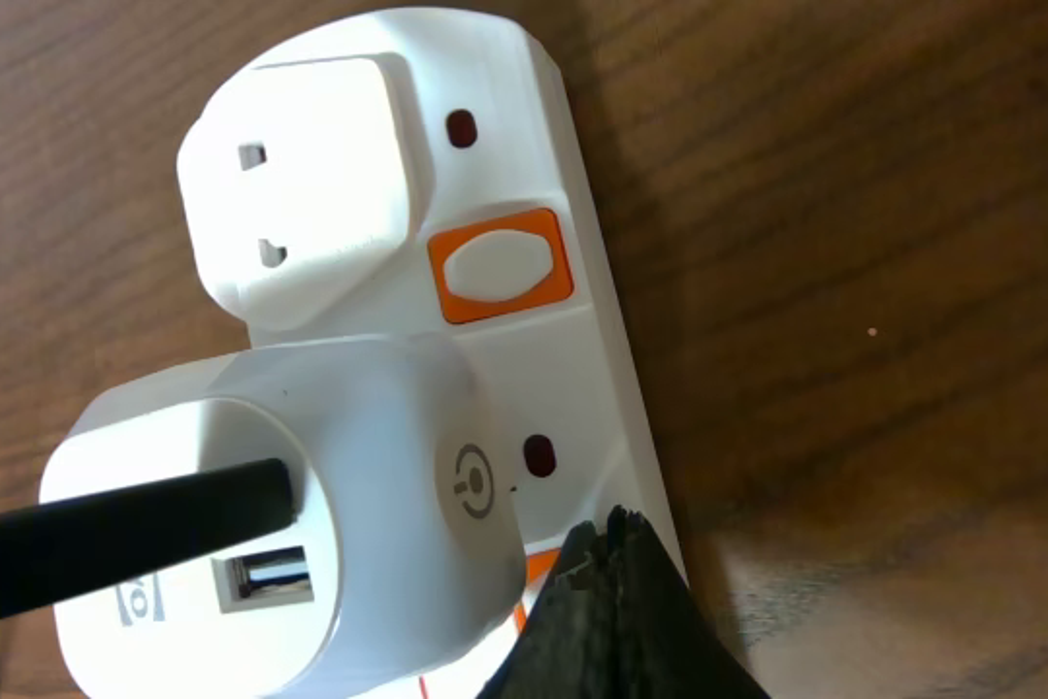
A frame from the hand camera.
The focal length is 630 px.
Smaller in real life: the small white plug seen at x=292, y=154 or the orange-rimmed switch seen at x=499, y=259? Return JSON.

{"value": "orange-rimmed switch"}

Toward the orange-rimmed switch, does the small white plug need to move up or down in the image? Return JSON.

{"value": "down"}

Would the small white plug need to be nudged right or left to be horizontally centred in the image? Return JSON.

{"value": "right"}

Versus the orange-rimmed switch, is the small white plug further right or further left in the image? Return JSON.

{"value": "left"}

